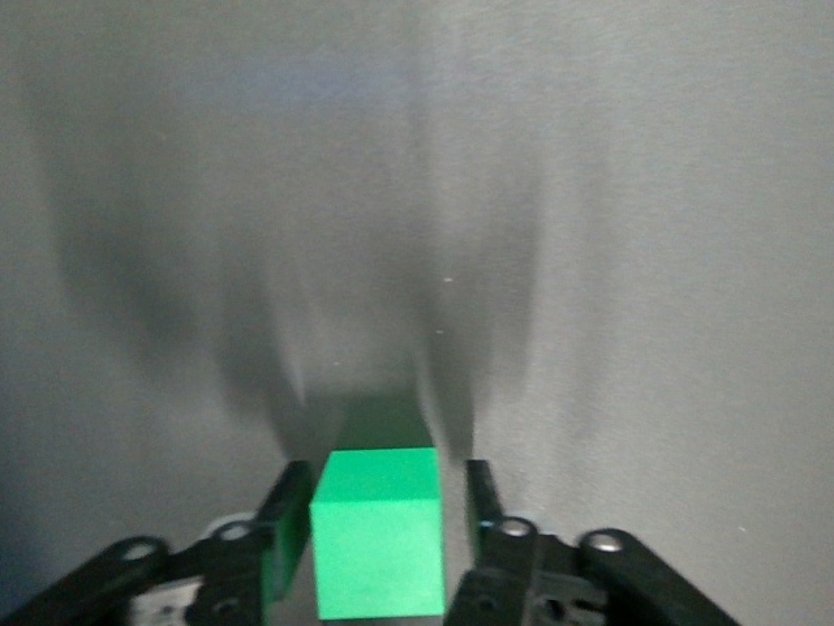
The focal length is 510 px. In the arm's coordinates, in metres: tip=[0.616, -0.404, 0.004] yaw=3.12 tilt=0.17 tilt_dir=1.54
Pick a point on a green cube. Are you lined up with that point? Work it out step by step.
Green cube: at (378, 530)
Where the gripper would land: (389, 509)
Offset right in the image ≈ -0.001 m
Offset up in the image ≈ 0.012 m (measured parallel to the ground, though from here the point appears below the landing spot)
Image right, in the arm's axes = (cos(yaw), sin(yaw)) = (cos(3.12), sin(3.12)) = (-1.000, 0.022)
Image up, in the arm's axes = (-sin(yaw), cos(yaw)) = (-0.022, -1.000)
Move = offset right · image right + offset up · image up = -0.001 · (-1.000, 0.022) + 0.012 · (-0.022, -1.000) = (0.001, -0.012) m
Target = tip + move = (0.616, -0.404) + (0.001, -0.012) = (0.617, -0.416) m
Distance to move = √(0.001² + (-0.012)²) = 0.012 m
Lined up (within 0.02 m)? 0.012 < 0.02, so yes
